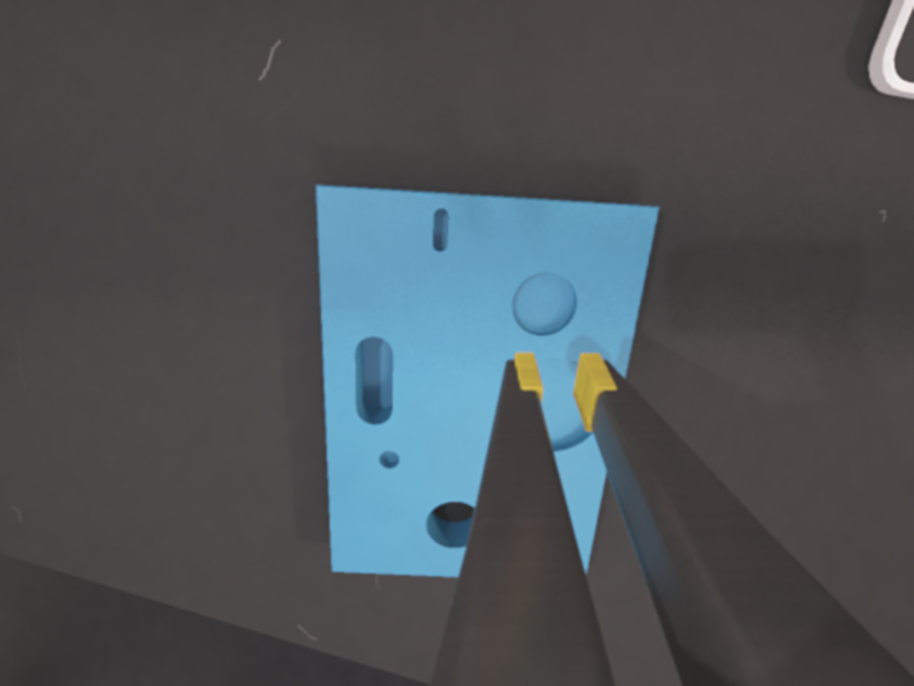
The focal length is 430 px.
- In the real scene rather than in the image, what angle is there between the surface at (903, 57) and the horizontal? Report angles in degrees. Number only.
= 0
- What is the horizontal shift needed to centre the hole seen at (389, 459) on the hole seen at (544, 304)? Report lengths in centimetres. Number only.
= 9
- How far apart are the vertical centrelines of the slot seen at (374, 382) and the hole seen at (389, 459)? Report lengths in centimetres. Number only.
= 4
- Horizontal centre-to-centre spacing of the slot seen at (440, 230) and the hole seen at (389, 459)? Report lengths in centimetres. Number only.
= 9
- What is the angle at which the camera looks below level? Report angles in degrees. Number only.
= 71
